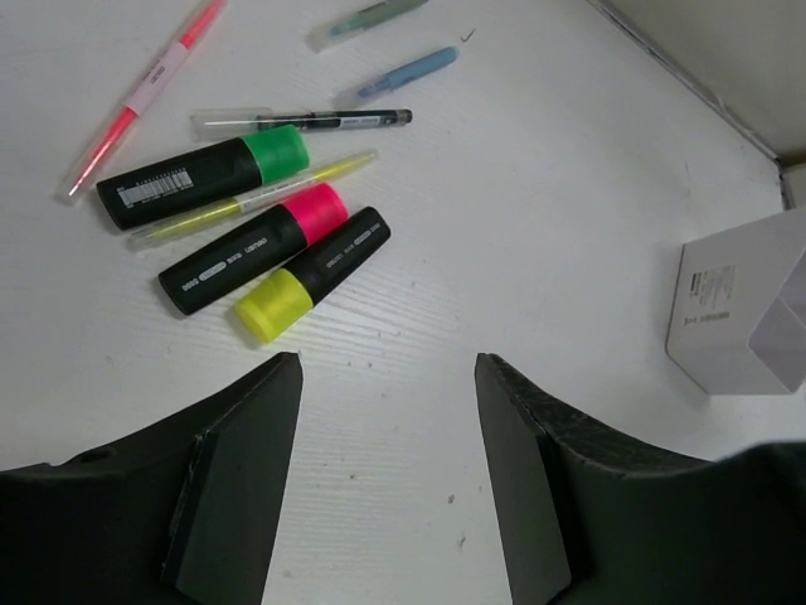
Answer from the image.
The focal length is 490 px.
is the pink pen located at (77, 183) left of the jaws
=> yes
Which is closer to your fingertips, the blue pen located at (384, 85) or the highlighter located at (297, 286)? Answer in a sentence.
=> Go with the highlighter.
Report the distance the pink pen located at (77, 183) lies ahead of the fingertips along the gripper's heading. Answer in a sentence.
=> The pink pen located at (77, 183) is 10.3 cm ahead.
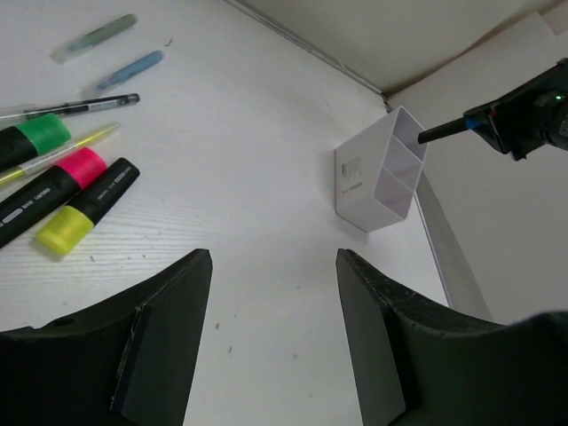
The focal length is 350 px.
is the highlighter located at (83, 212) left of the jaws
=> yes
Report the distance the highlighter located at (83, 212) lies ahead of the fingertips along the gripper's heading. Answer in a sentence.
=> The highlighter located at (83, 212) is 9.7 cm ahead.
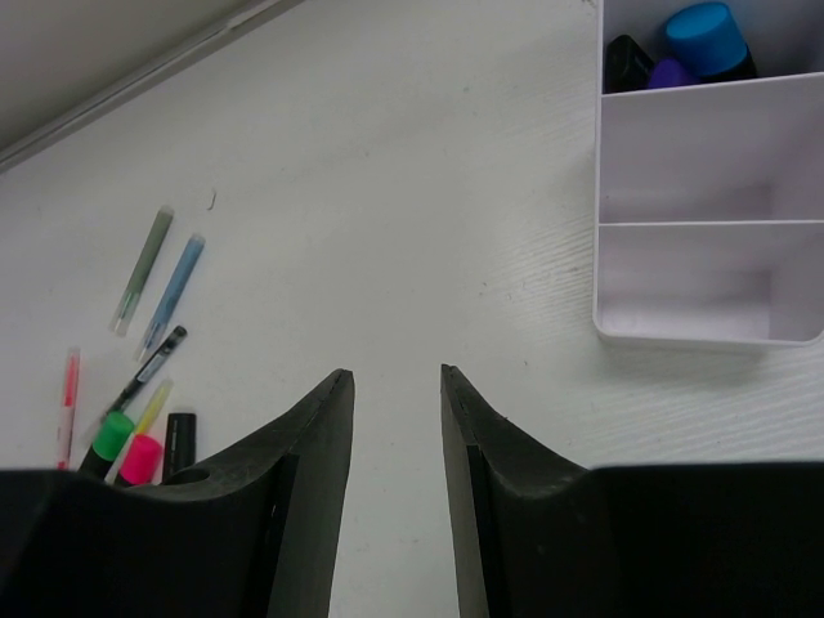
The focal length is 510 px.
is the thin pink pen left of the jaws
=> yes
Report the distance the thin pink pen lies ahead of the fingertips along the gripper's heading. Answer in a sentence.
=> The thin pink pen is 18.2 cm ahead.
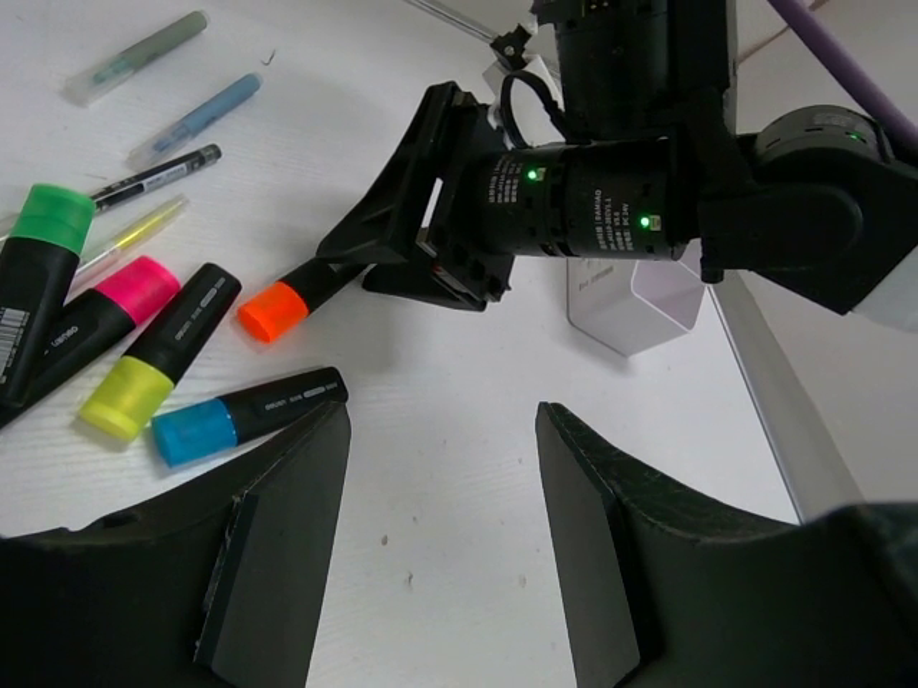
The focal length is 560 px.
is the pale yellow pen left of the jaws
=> yes
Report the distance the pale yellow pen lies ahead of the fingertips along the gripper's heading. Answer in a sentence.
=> The pale yellow pen is 13.1 cm ahead.
